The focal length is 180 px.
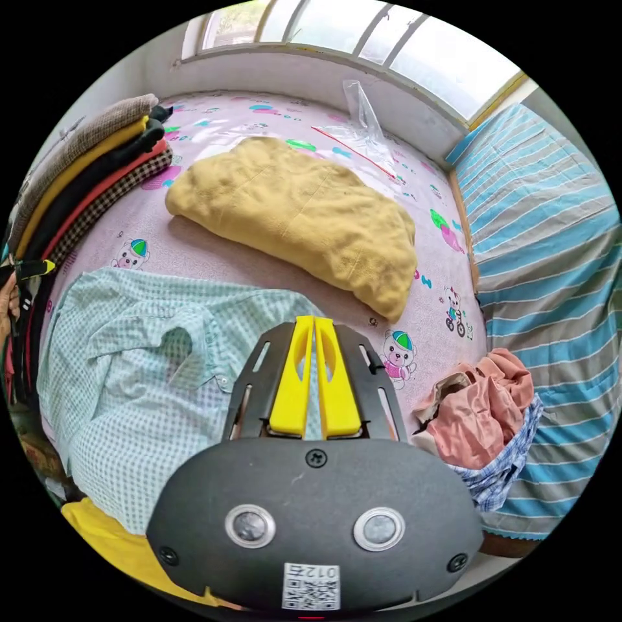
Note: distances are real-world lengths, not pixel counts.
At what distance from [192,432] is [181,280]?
0.304 m

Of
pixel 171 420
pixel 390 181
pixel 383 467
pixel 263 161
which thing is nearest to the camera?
pixel 383 467

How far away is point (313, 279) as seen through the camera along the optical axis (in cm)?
40.4

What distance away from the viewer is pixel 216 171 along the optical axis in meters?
0.314

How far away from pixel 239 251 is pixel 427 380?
1.909 ft

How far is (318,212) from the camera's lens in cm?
35.1

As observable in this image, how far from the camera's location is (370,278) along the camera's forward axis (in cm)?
36.0

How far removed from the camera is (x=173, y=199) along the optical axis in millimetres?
298

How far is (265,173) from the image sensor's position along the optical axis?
0.355m

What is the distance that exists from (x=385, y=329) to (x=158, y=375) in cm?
50.1

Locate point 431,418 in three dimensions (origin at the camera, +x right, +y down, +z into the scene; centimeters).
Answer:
(31.7, 26.3, 38.1)

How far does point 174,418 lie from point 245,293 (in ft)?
0.932

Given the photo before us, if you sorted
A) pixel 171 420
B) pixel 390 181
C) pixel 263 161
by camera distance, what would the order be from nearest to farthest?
1. pixel 171 420
2. pixel 263 161
3. pixel 390 181

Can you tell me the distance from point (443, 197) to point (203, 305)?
1285 millimetres

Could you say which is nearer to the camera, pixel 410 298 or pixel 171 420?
pixel 171 420

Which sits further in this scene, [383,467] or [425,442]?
[425,442]

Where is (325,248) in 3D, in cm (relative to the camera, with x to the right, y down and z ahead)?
(2.7, -13.4, 33.5)

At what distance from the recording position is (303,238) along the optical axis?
0.325 meters

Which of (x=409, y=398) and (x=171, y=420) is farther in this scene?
(x=409, y=398)

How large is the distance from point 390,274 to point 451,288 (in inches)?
15.03

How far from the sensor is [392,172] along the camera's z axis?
65.7cm

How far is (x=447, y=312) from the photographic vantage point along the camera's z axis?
1.673ft

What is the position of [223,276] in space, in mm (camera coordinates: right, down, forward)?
(-185, -89, 355)
